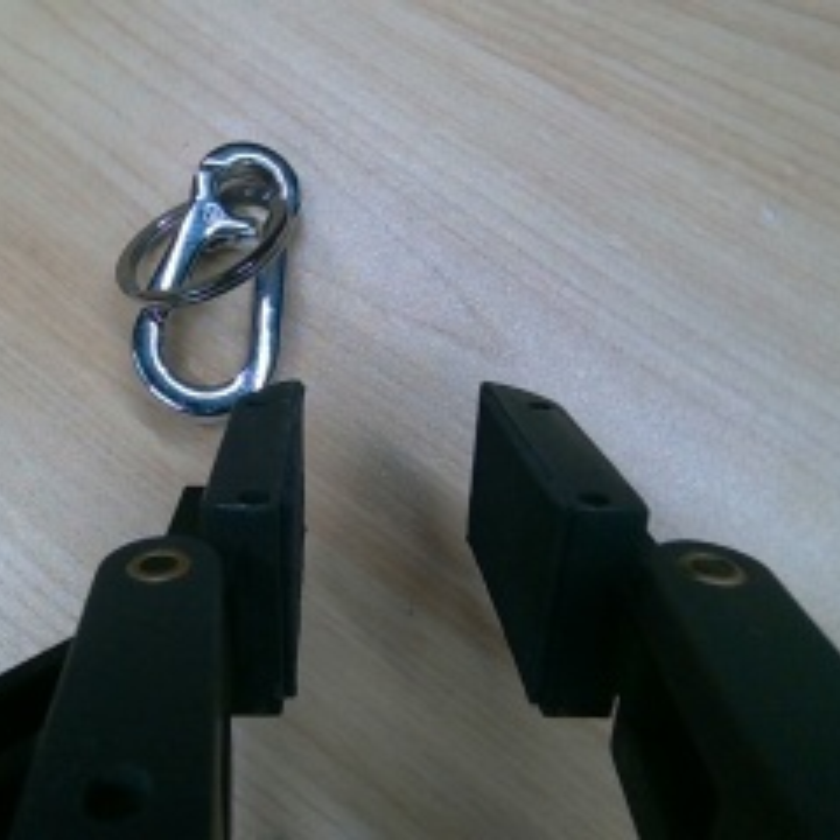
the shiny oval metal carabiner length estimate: 4.4 centimetres
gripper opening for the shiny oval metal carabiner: 2.8 centimetres
